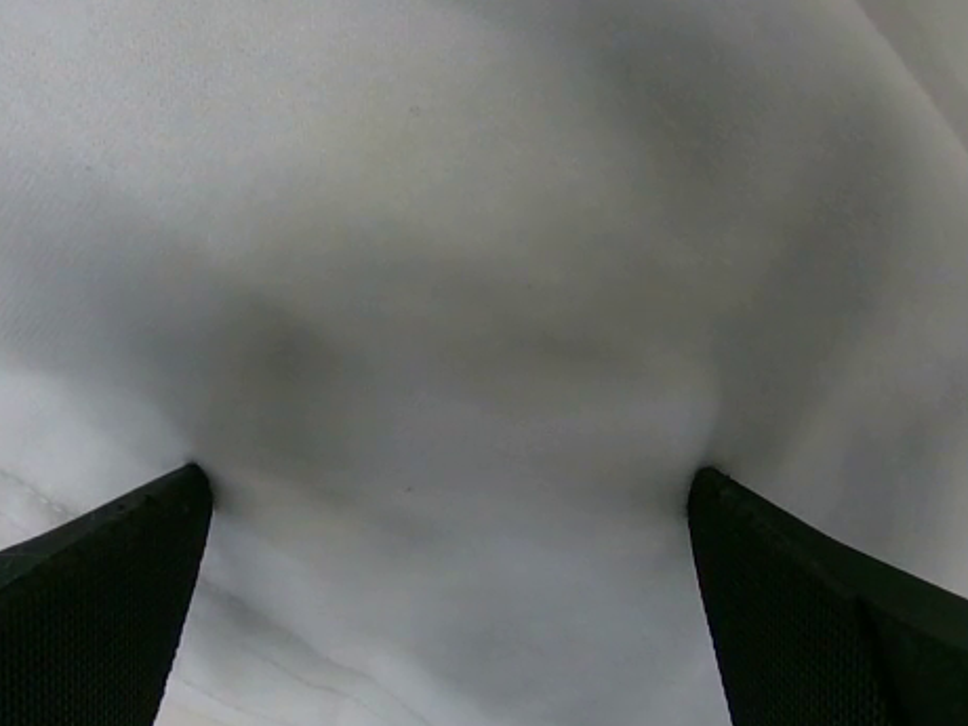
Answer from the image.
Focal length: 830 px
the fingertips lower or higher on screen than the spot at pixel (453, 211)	lower
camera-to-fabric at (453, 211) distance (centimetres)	11.6
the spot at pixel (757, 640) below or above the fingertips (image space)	below
